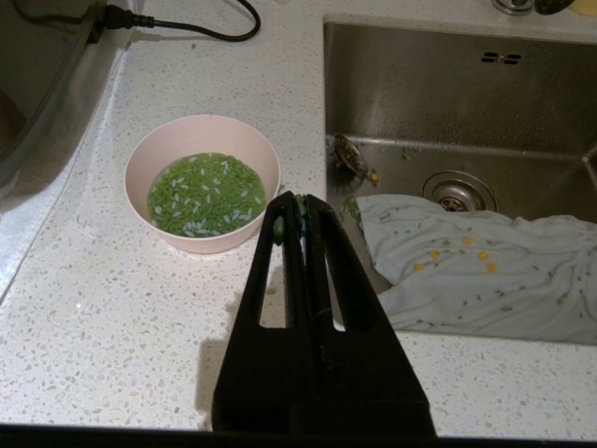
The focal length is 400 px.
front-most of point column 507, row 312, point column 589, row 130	point column 507, row 312
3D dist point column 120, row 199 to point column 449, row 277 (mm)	422
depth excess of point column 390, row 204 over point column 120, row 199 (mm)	248
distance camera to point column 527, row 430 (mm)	285
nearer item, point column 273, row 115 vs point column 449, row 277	point column 273, row 115
